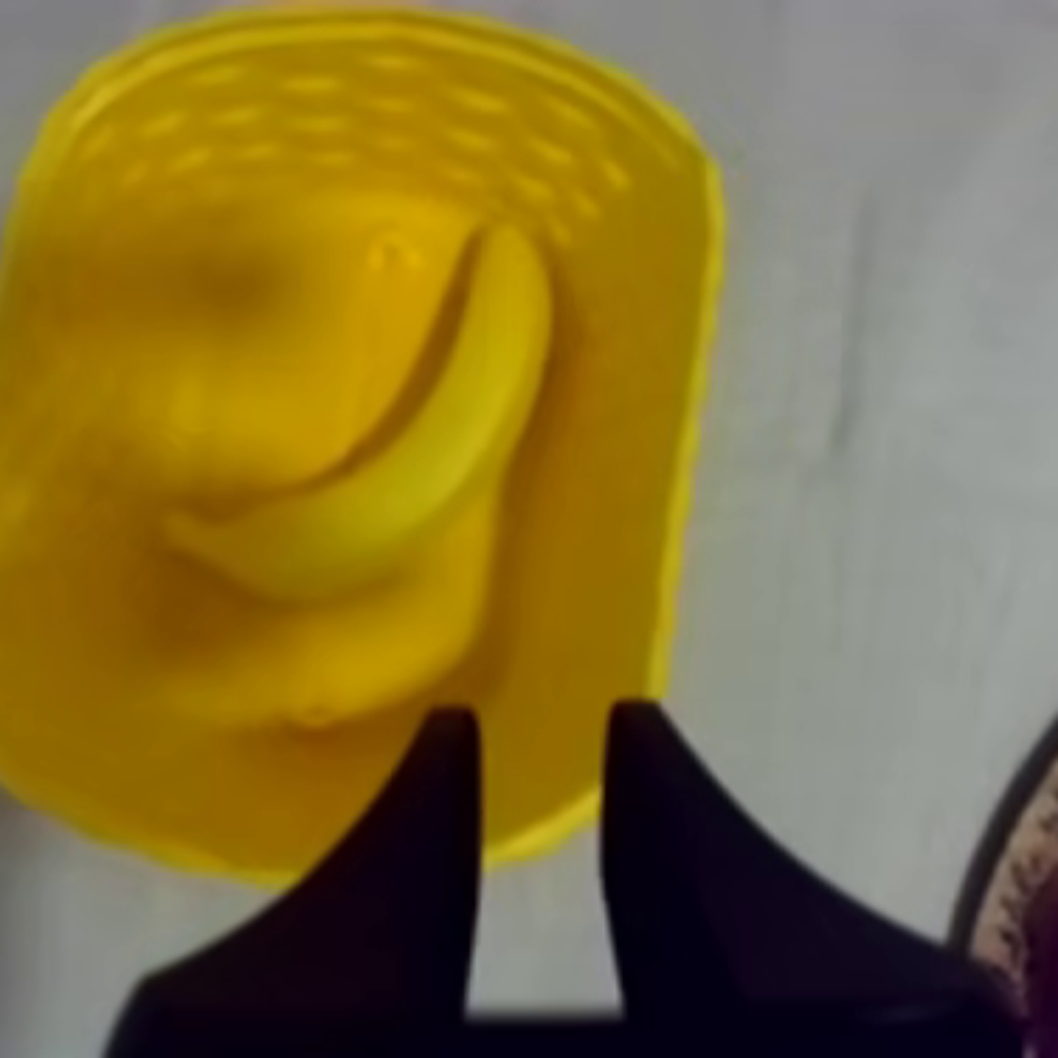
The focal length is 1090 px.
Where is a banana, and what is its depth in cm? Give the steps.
Location: (324, 538)
Endpoints: (239, 585), (551, 304)
Span in the image = sqrt((551 - 239)**2 + (585 - 304)**2) = 420 px
Actual span ~ 14.7 cm
Distance = focal length * actual span / span in the image = 1090 * 14.7 / 420 = 38.1 cm
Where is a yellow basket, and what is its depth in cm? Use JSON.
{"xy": [265, 108], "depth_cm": 31.8}
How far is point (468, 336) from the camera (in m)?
0.38
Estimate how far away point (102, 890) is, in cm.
36.2
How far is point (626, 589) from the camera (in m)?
0.29
